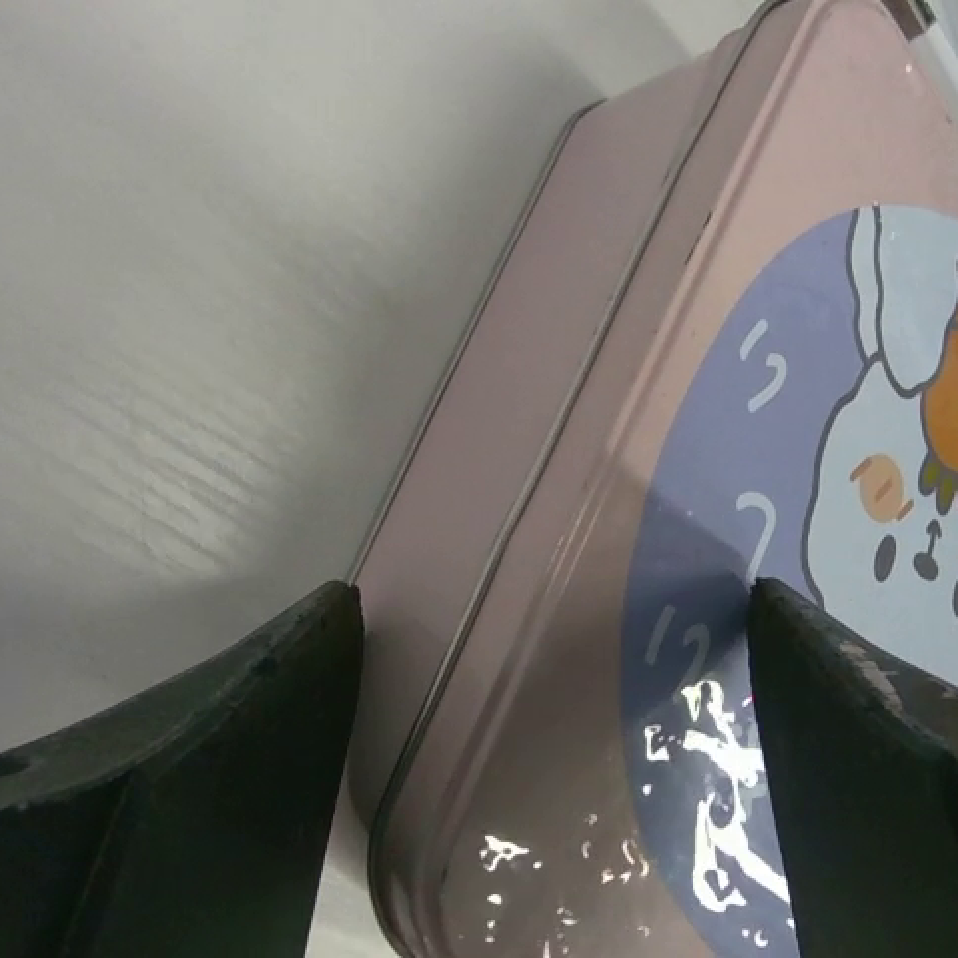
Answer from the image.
Compute the lateral displacement of the lid from the center of the fingertips. No need to be exact. 0.06 meters right.
I need the approach-axis distance from the fingertips to the lid. No need to be exact. 0.03 meters.
